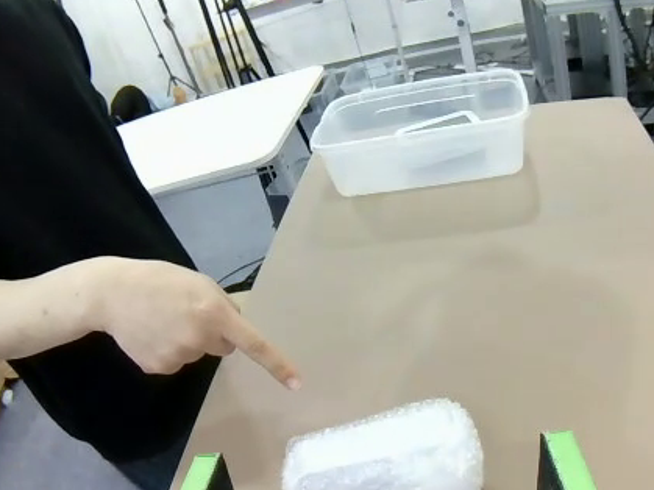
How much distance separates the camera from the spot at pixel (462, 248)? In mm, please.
The depth is 705 mm.
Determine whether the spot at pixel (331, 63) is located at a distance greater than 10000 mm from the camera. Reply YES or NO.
NO
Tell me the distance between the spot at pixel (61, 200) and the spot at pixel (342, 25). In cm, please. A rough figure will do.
Straight line: 398 cm.
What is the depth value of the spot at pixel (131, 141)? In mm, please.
About 1586 mm from the camera.
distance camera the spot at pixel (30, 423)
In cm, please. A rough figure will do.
Roughly 216 cm from the viewpoint.
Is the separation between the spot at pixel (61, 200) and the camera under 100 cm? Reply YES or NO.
YES
